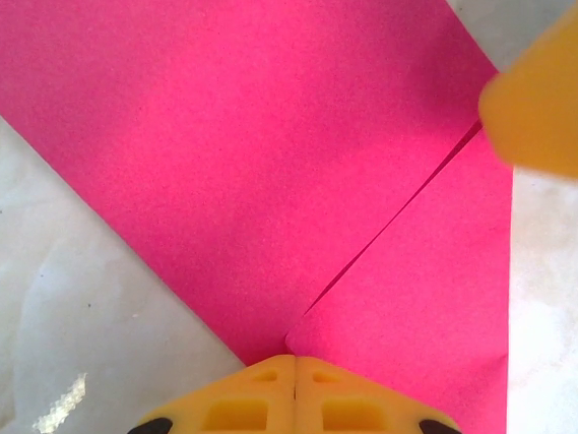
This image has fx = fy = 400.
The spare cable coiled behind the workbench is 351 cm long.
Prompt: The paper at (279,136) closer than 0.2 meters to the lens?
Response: Yes

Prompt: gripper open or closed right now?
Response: It looks closed, with the two orange fingers meeting in the middle.

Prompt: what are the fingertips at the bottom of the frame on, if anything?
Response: The tips are at the pink paper-like sheet and look to be touching it, though a firm grip isn't clear.

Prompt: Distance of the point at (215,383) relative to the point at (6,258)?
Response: Roughly 0.051 meters

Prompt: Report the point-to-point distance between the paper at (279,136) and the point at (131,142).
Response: Roughly 0.032 meters

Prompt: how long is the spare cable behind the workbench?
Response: It's 351 cm long.

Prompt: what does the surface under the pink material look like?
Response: It's off-white with faint, mottled, marble-like markings.

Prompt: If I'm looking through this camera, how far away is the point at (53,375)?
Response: Roughly 0.084 meters

